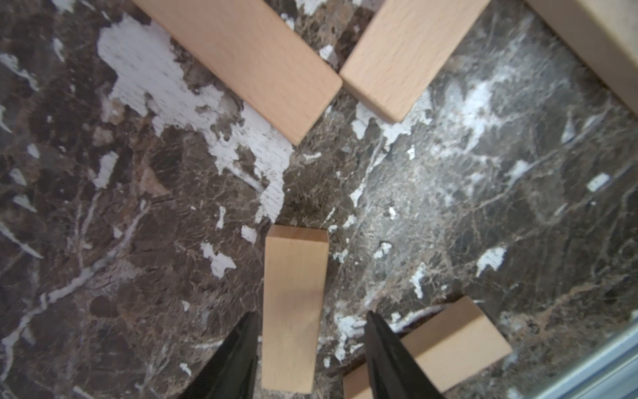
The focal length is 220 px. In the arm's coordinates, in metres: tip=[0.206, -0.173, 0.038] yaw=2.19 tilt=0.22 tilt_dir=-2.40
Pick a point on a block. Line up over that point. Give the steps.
Block: at (295, 263)
Spot straight below the gripper: (312, 302)
Offset right in the picture ≈ -0.007 m
Offset up in the picture ≈ 0.020 m
Picture right, in the arm's axes = (cos(yaw), sin(yaw)) = (cos(2.19), sin(2.19)) = (-0.580, 0.814)
Picture up, in the arm's axes = (-sin(yaw), cos(yaw)) = (-0.814, -0.580)
Move = offset right · picture right + offset up · picture up = -0.007 · (-0.580, 0.814) + 0.020 · (-0.814, -0.580) = (-0.012, -0.017) m
Goal = tip + move = (0.206, -0.173) + (-0.012, -0.017) = (0.194, -0.190) m
Length of the move = √((-0.012)² + (-0.017)²) = 0.021 m
Lined up before moving (within 0.02 m)? 0.021 ≥ 0.02, so no
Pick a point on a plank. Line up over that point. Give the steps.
Plank: at (236, 35)
Spot straight below the gripper: (312, 302)
Offset right in the picture ≈ -0.026 m
Offset up in the picture ≈ 0.105 m
Picture right, in the arm's axes = (cos(yaw), sin(yaw)) = (cos(2.19), sin(2.19)) = (-0.580, 0.814)
Picture up, in the arm's axes = (-sin(yaw), cos(yaw)) = (-0.814, -0.580)
Move = offset right · picture right + offset up · picture up = -0.026 · (-0.580, 0.814) + 0.105 · (-0.814, -0.580) = (-0.070, -0.082) m
Goal = tip + move = (0.206, -0.173) + (-0.070, -0.082) = (0.136, -0.255) m
Length of the move = √((-0.070)² + (-0.082)²) = 0.108 m
Lined up before moving (within 0.02 m)? 0.108 ≥ 0.02, so no
